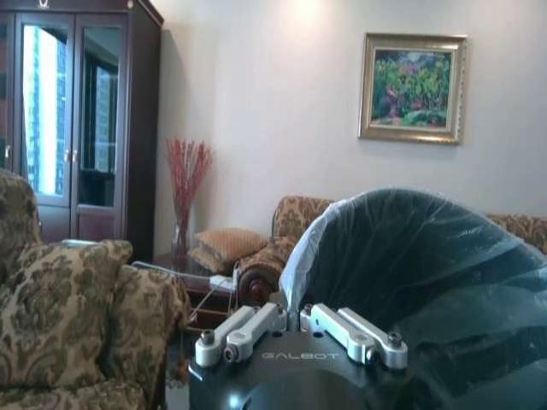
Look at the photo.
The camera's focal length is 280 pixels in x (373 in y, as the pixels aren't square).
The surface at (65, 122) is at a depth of 2228 millimetres.
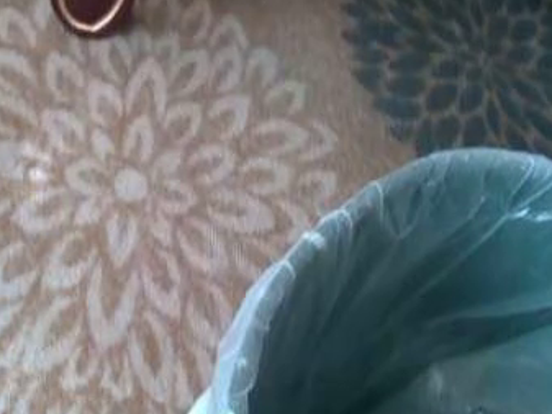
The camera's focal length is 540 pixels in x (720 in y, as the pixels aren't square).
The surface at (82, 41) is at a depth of 629 millimetres.
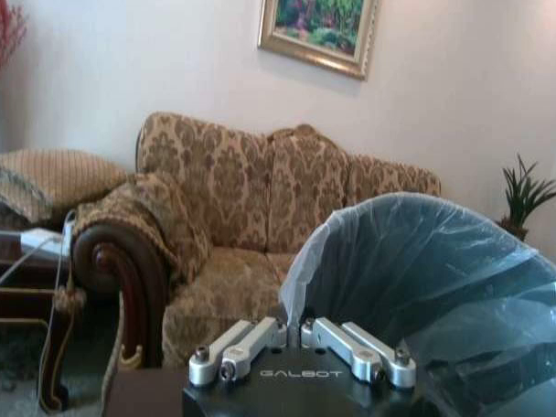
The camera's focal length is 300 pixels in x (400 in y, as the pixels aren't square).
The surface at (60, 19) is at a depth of 1668 millimetres.
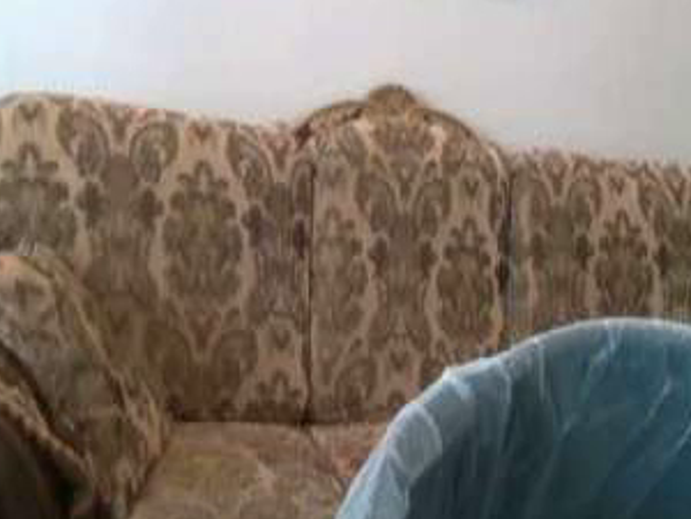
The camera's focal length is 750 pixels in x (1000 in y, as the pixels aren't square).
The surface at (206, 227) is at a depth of 1721 millimetres.
